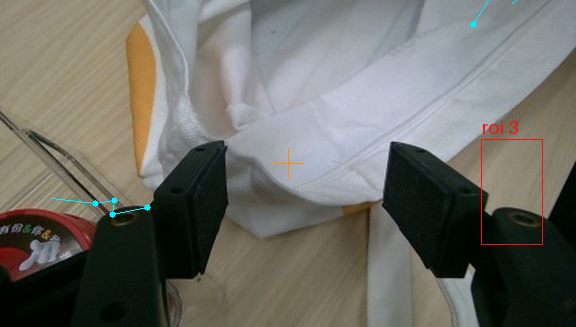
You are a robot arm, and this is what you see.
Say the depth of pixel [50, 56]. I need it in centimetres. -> 23.8
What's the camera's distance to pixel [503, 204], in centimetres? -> 18.2
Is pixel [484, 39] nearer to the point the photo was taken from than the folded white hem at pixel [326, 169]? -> no
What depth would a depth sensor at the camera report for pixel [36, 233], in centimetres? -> 10.5
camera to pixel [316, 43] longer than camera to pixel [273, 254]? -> yes
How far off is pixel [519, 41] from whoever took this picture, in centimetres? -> 18.3
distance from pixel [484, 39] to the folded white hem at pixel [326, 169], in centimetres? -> 14.3
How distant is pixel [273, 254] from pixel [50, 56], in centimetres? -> 23.9
